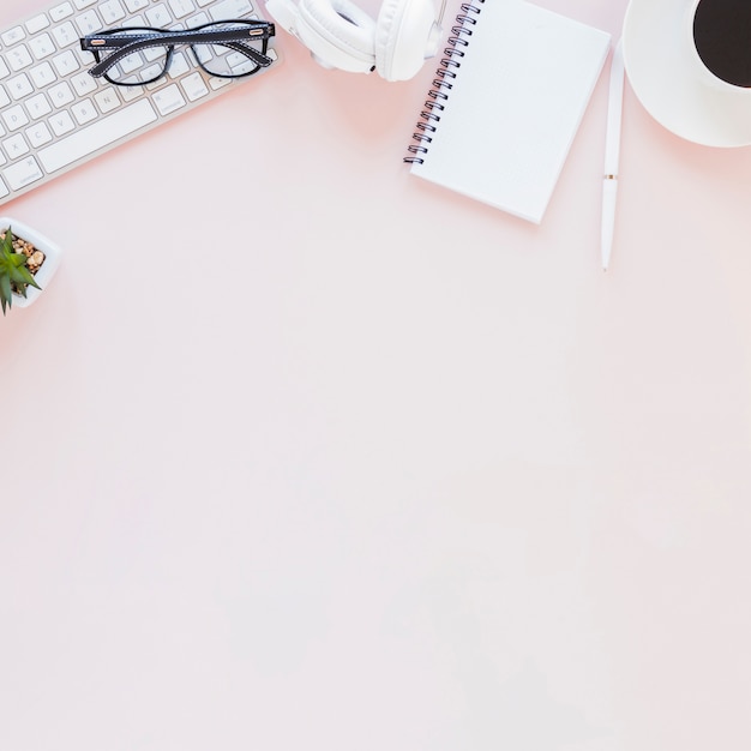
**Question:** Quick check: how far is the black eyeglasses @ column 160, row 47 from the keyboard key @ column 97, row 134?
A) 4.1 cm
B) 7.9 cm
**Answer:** B

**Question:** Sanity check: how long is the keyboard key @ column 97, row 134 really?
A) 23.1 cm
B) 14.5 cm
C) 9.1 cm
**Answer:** C

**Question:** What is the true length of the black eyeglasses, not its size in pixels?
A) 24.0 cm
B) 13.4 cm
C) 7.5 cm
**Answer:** B

